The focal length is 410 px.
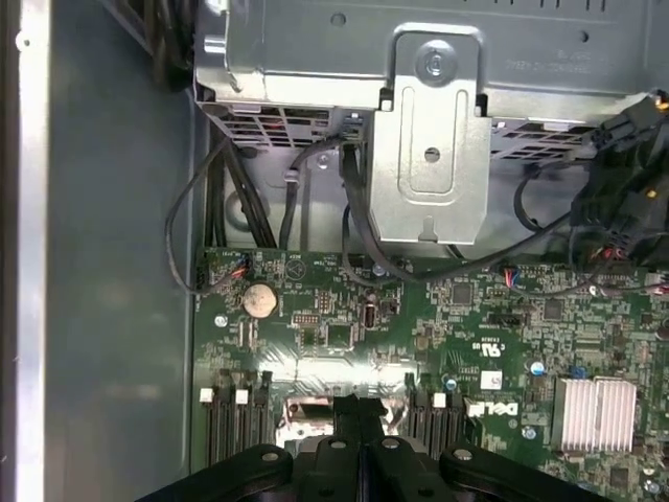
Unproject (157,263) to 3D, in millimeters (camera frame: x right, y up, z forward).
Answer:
(-86, -3, 199)

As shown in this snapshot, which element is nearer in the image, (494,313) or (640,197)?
(640,197)

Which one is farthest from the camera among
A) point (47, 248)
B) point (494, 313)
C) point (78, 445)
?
point (494, 313)

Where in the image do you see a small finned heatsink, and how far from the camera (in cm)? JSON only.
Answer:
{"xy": [596, 408], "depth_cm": 25.4}

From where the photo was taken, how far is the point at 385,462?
0.102 meters

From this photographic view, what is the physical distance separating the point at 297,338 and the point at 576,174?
0.211 meters

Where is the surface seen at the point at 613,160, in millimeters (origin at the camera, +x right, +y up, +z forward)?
(131, 45, 192)

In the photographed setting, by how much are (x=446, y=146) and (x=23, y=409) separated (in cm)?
16.4

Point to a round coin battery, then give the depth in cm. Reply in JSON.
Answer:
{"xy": [260, 300], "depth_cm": 24.8}

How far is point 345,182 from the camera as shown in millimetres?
184

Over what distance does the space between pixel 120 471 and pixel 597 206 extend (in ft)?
0.804

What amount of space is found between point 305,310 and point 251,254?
0.156ft

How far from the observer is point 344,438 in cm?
11.8

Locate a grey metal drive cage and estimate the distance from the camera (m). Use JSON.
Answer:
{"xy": [429, 158], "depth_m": 0.174}

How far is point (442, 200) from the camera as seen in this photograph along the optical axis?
6.71 inches

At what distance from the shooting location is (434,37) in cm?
16.8

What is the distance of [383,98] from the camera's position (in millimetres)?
173

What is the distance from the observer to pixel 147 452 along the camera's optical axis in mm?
201

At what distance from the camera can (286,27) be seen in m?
0.167

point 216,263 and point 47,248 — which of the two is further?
point 216,263
